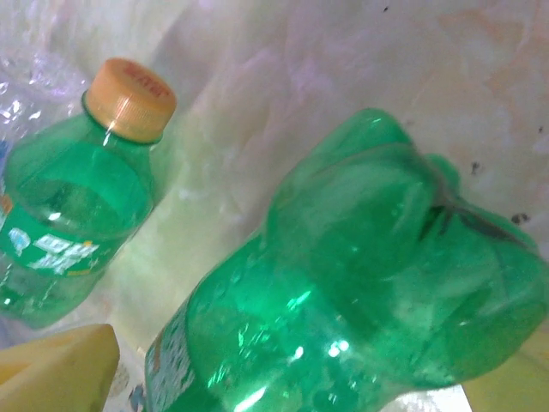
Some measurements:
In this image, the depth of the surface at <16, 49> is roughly 25 cm.
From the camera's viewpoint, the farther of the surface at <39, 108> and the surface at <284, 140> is the surface at <39, 108>.
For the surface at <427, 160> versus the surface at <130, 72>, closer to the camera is the surface at <427, 160>.
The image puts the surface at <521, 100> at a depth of 9 cm.
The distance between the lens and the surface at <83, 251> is 14 cm.
